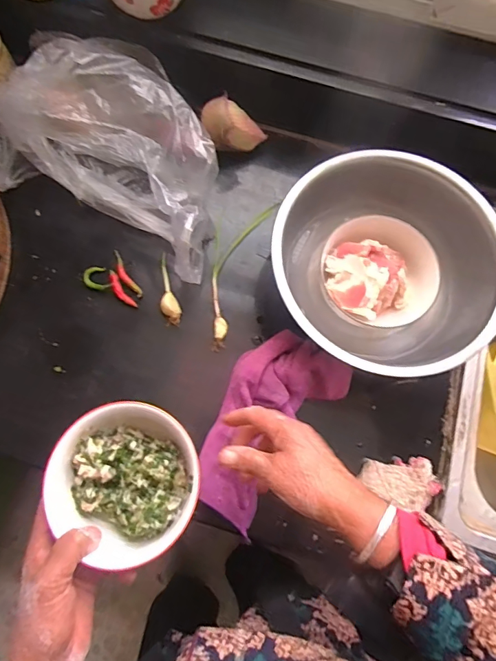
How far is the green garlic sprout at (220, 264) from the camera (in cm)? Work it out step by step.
Edge pixels: (275, 203), (217, 347)
Actual span ≈ 20.3 cm
Apparent span = √((275 - 217)² + (347 - 203)²) = 155 px
Focal length ≈ 430 px
Distance from the camera = focal length × actual span / apparent span = 430 × 20.3 / 155 = 56.3 cm
